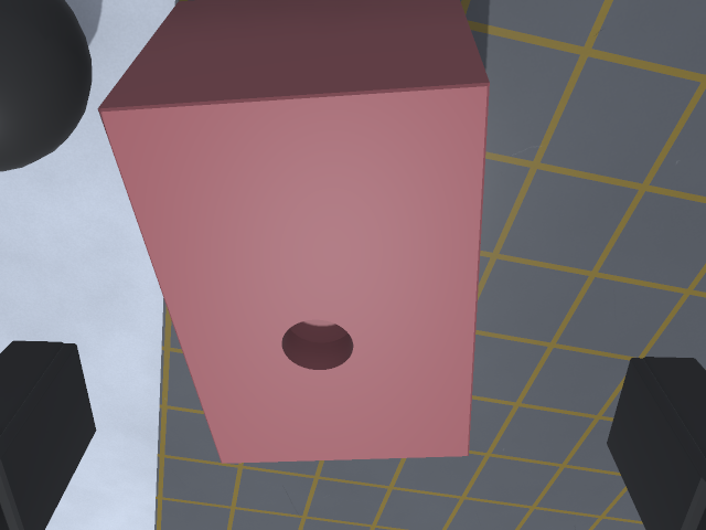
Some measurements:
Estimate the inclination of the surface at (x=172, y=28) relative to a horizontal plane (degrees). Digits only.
90
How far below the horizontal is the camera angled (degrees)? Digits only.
51
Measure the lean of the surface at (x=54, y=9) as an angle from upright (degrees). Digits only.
1
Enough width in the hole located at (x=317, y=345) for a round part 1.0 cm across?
Yes.
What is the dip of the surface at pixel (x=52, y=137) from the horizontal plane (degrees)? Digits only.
65
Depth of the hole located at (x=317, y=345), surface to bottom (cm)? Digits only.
1.0
